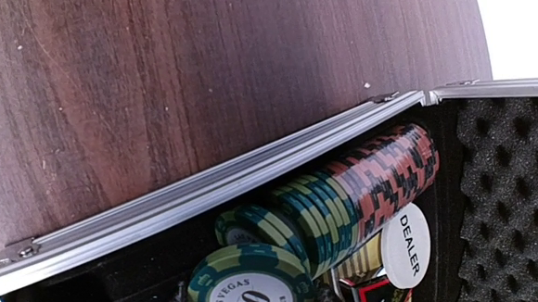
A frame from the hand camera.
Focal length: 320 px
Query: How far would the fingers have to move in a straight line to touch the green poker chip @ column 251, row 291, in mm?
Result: around 10 millimetres
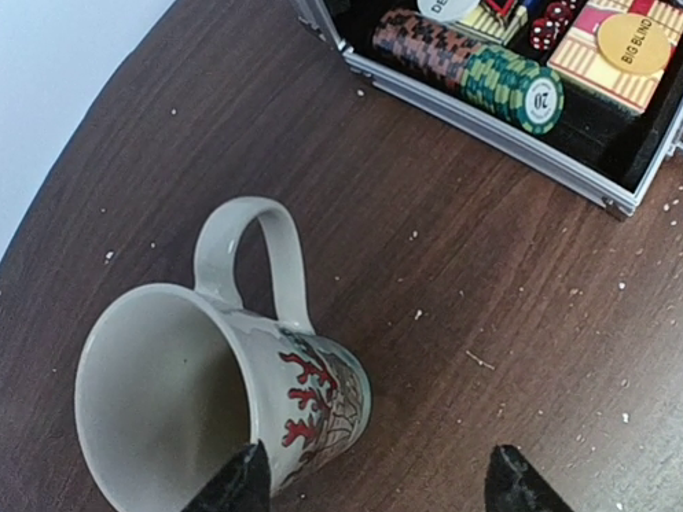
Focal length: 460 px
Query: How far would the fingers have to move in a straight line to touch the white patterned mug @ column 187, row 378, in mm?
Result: around 154 millimetres
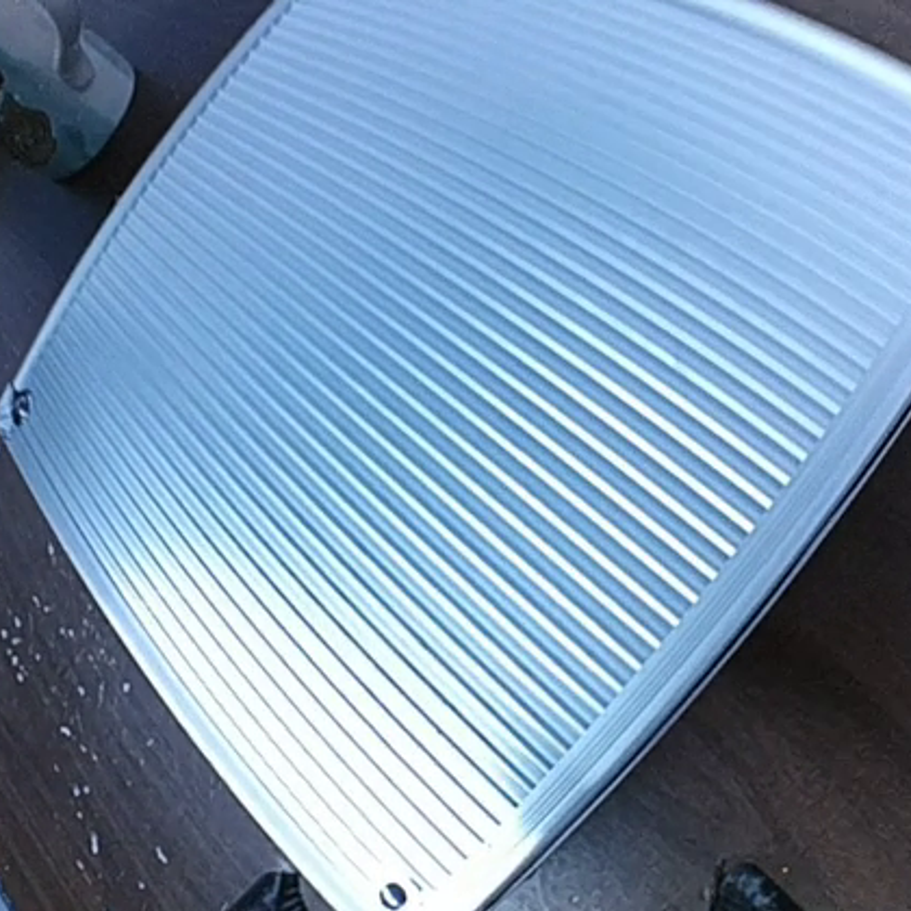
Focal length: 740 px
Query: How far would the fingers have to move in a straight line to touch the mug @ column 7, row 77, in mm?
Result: around 356 millimetres
